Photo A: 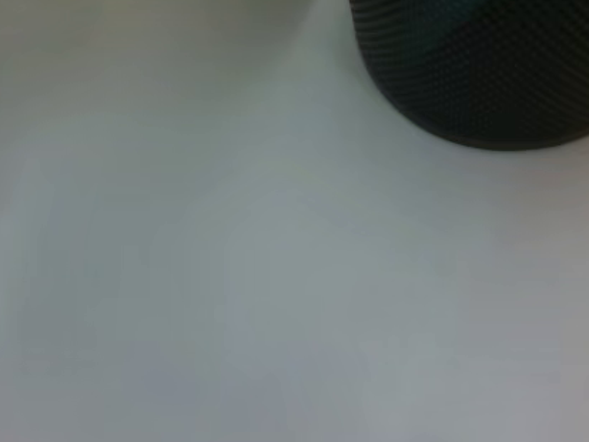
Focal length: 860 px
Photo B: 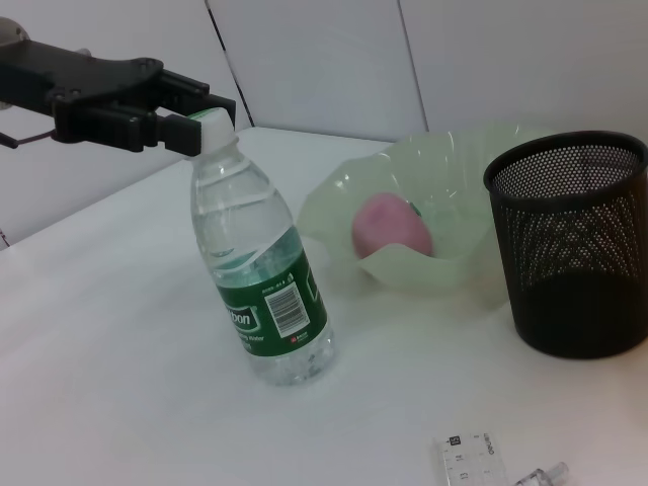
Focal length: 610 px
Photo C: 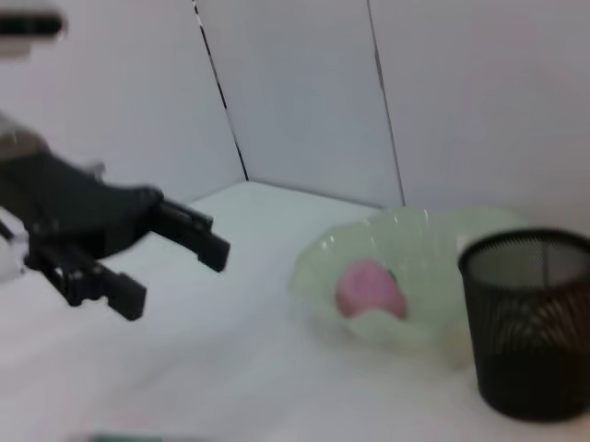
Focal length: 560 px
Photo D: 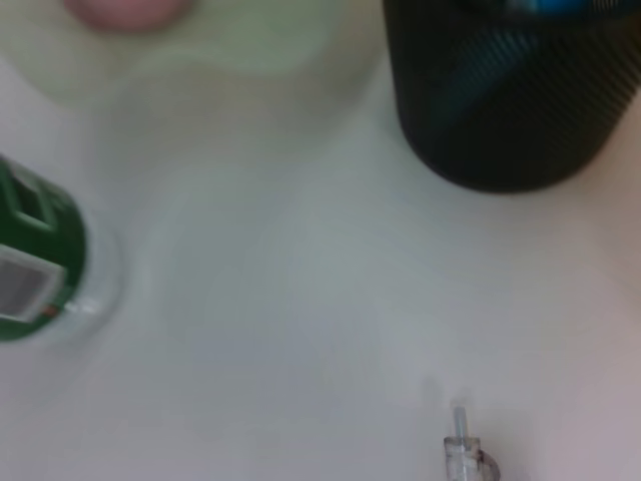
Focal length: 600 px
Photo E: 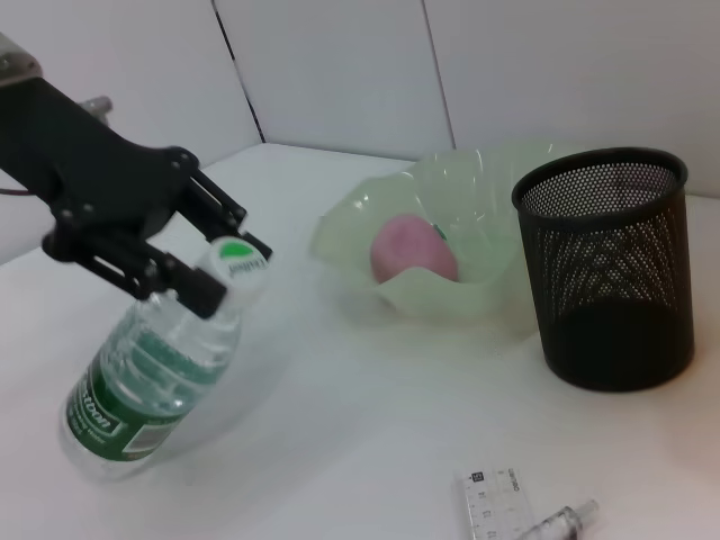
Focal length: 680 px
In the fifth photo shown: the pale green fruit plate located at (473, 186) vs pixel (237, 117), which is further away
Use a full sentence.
Of the pale green fruit plate located at (473, 186) and pixel (237, 117), the one sitting further away is pixel (237, 117).

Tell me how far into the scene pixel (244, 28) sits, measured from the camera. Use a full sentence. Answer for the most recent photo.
Pixel (244, 28) is at a depth of 89.7 cm.

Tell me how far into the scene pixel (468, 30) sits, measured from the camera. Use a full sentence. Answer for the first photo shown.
The distance between the lens and pixel (468, 30) is 16.0 cm.

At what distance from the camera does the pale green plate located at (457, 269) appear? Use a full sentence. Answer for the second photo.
From the lens, the pale green plate located at (457, 269) is about 39.5 cm away.

